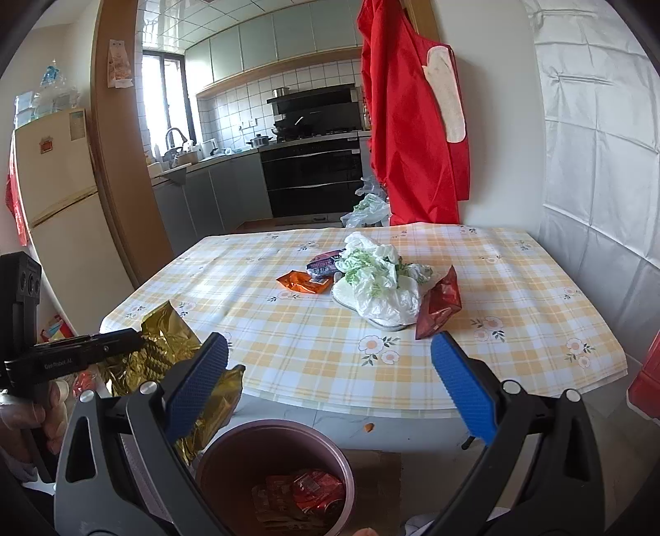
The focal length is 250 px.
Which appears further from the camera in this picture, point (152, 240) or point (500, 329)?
point (152, 240)

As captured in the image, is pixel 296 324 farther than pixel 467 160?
No

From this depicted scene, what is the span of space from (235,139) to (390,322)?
9.636 ft

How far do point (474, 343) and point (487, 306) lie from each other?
0.10m

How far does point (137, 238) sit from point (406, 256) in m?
1.37

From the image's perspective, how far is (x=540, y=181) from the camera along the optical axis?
1.857 feet

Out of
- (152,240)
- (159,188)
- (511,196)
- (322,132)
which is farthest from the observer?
(322,132)

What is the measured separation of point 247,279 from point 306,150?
173.0cm

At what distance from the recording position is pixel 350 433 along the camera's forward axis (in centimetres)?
66.3

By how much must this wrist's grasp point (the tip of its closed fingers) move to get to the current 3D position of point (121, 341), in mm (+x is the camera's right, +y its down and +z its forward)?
(-184, 31, 29)

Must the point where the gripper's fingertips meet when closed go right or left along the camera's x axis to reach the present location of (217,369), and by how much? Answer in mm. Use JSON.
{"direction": "left", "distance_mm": 50}

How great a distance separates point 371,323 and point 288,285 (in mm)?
212

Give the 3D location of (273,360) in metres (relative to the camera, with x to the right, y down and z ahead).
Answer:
(-0.089, 0.150, 0.368)

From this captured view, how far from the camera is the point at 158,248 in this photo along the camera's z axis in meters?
1.27

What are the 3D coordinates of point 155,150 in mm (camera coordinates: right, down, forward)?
(-1689, -1098, 1846)

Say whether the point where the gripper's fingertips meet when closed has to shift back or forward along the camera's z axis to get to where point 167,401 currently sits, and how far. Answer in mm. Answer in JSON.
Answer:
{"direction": "back", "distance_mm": 69}

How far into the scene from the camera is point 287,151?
6.681 ft

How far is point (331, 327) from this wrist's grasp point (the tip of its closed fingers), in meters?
0.30

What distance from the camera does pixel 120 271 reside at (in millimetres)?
1042

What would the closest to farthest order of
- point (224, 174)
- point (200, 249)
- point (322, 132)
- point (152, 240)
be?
point (200, 249) < point (152, 240) < point (224, 174) < point (322, 132)

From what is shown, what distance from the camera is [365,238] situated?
0.47 meters

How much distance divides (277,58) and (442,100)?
6.988ft

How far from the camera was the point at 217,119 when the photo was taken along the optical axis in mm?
2481

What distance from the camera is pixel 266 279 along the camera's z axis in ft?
1.93

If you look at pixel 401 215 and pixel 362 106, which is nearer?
pixel 401 215

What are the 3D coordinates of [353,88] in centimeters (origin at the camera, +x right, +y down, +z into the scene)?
(22.4, -170.5, 202.5)

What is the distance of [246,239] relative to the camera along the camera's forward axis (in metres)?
0.85
